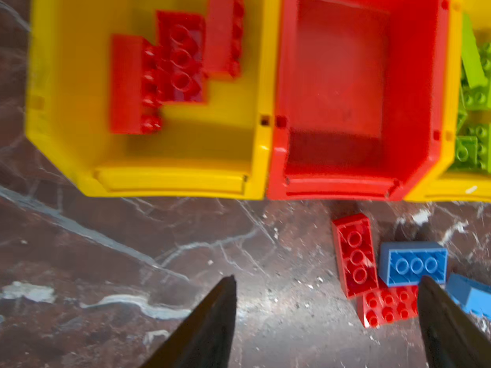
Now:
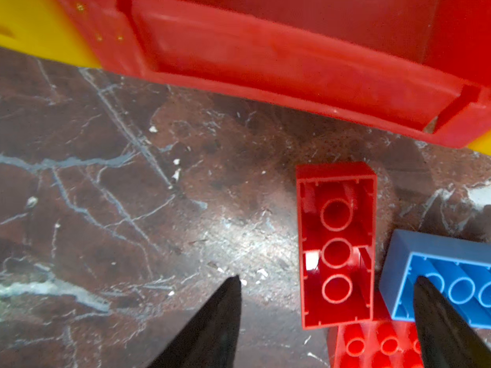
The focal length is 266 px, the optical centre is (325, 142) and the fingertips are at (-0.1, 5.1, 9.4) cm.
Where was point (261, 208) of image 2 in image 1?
[316, 245]
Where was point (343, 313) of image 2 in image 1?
[364, 287]
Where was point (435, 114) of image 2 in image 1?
[387, 190]
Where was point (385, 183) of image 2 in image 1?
[373, 221]
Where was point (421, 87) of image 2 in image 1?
[377, 184]
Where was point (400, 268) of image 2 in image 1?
[386, 260]
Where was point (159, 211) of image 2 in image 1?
[268, 256]
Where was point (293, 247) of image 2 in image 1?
[333, 262]
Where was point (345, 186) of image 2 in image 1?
[356, 225]
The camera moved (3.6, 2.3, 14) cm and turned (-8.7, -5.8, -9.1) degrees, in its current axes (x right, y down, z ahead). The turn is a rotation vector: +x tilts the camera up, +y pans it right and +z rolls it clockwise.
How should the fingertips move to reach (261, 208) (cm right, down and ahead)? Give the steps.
Match in image 1: (316, 245)
Lens distortion: small
Corrected for the turn = (316, 245) rotated by (8.7, 5.8, 9.1) degrees = (330, 200)
Disparity in x = 330 - 261 = 69 px
Pixels from centre = 330 - 325 = 5 px
Depth = (focal length * move right - pixels from centre * move ahead) / disparity = (266 * 3.6 - 5 * 14) / 69 = (957.6 - 70) / 69 = 887.6 / 69 = 12.9 cm
Right of the camera ~ -3.2 cm
Down from the camera ~ 3.0 cm
Offset = (right, down, depth) - fingertips = (-3.2, 3.0, 12.9) - (-0.1, 5.1, 9.4) = (-3.1, -2.1, 3.5) cm
Would closing now pinch that exact spot? no
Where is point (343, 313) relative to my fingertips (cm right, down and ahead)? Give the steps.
Match in image 1: (364, 287)
Lens distortion: small, but non-square pixels can throw off triangulation
Estimated depth ~ 11.6 cm
Right of the camera ~ 0.8 cm
Down from the camera ~ 7.0 cm
Offset = (right, down, depth) - fingertips = (0.8, 7.0, 11.6) - (-0.1, 5.1, 9.4) = (0.9, 1.9, 2.2) cm
Would closing now pinch that exact spot? no
